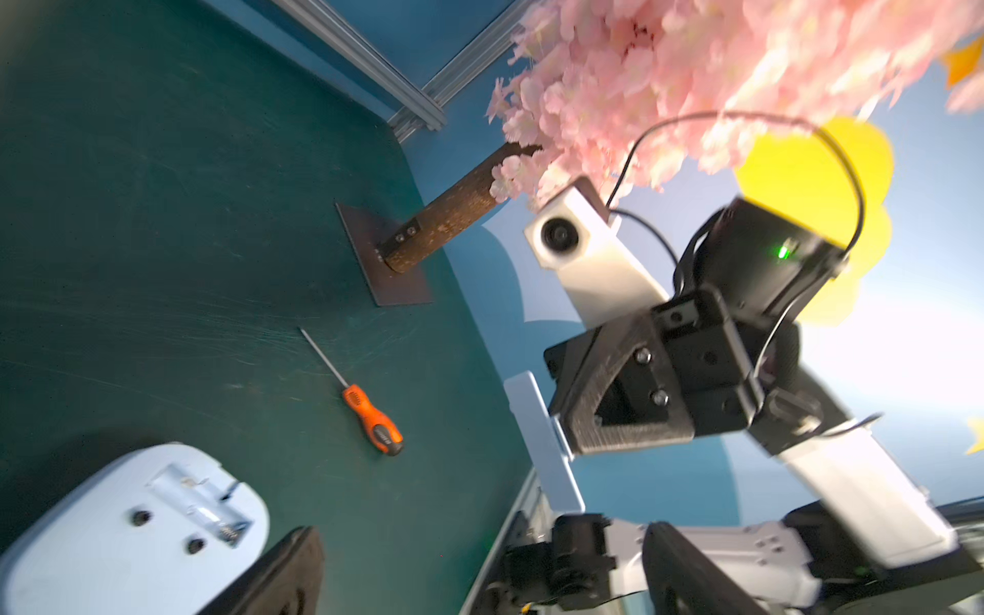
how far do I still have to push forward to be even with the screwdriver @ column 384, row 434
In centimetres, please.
20.3cm
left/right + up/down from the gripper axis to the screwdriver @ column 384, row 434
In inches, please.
left by 4.0in; down by 6.1in
